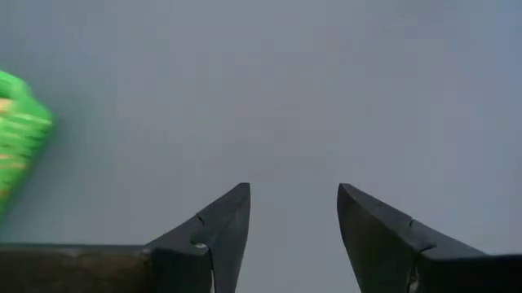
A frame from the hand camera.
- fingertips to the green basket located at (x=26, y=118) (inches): 7.4
